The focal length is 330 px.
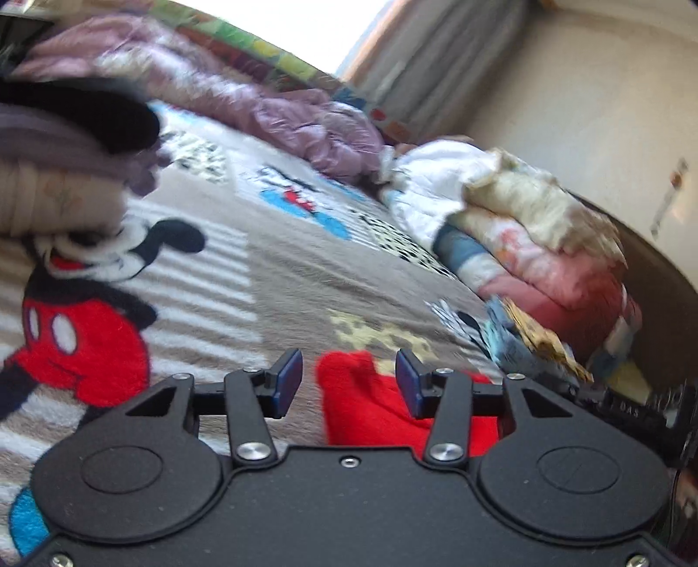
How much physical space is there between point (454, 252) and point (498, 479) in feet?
2.935

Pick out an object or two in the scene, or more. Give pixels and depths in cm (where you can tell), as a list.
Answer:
- red fuzzy garment [371, 406]
- cartoon-print blanket [284, 271]: 34.1 cm

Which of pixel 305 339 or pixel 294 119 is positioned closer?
pixel 305 339

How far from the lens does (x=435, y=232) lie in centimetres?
92.1

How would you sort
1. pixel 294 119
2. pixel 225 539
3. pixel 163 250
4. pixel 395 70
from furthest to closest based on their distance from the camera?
1. pixel 395 70
2. pixel 294 119
3. pixel 163 250
4. pixel 225 539

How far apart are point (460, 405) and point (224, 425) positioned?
126 mm

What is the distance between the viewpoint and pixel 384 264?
1.887ft

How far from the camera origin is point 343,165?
123.5cm

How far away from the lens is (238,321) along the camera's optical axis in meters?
0.232

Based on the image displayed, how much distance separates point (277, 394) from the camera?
3.92 inches

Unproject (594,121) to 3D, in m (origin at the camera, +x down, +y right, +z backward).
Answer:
(-0.807, 1.238, -1.149)

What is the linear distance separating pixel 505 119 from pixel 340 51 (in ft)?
3.386

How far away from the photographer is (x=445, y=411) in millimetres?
78

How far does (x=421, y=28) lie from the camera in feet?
4.413

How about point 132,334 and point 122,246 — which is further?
point 122,246

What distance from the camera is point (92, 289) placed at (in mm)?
163

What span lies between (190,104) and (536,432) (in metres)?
1.228

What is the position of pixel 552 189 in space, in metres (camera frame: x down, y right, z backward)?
(-0.248, 0.553, -0.745)
